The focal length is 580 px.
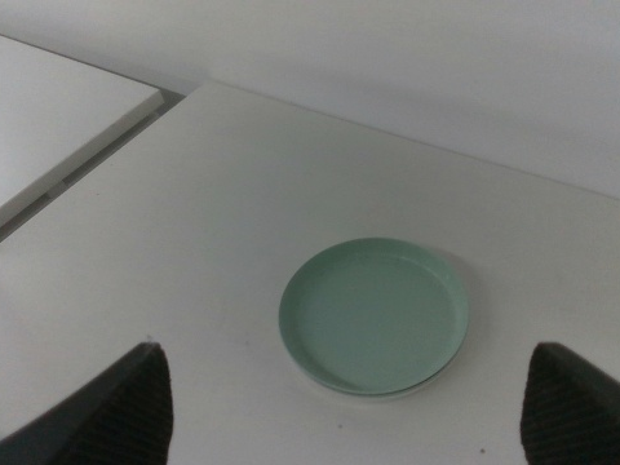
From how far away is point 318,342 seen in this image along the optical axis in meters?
0.57

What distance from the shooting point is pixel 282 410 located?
0.53m

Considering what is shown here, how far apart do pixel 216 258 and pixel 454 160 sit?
0.32 m

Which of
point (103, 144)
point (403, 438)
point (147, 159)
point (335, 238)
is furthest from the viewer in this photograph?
point (103, 144)

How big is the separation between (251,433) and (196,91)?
0.60 meters

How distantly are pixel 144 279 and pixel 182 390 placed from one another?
0.16m

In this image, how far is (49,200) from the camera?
0.82 metres

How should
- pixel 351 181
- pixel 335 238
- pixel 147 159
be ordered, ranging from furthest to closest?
pixel 147 159
pixel 351 181
pixel 335 238

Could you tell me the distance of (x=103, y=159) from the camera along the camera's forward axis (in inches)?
34.59

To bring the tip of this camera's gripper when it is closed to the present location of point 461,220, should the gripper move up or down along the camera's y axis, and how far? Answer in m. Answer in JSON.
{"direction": "up", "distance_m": 0.047}

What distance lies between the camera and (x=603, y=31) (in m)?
0.56

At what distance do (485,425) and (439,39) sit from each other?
1.361ft

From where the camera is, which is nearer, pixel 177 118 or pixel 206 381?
pixel 206 381

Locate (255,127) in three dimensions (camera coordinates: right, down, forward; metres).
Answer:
(-0.080, -0.154, 0.852)

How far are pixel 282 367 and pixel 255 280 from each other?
0.12 meters

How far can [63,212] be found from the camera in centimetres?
77.0

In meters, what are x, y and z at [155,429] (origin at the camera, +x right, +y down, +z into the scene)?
(-0.029, 0.036, 0.108)

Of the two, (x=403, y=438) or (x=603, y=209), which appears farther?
(x=603, y=209)

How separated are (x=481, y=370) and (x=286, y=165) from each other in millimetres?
374

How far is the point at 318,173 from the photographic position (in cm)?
75.9

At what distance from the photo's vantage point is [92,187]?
799 millimetres

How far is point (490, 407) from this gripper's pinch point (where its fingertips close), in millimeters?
436

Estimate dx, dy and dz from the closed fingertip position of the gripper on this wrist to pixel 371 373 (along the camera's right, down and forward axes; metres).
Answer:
(0.050, 0.098, 0.421)

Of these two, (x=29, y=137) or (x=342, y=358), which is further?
(x=29, y=137)

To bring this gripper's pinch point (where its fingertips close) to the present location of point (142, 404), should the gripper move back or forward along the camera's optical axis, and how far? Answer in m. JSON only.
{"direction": "back", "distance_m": 0.018}

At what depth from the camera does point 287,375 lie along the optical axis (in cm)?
55.7

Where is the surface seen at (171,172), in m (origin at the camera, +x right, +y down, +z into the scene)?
(-0.190, -0.082, 0.799)
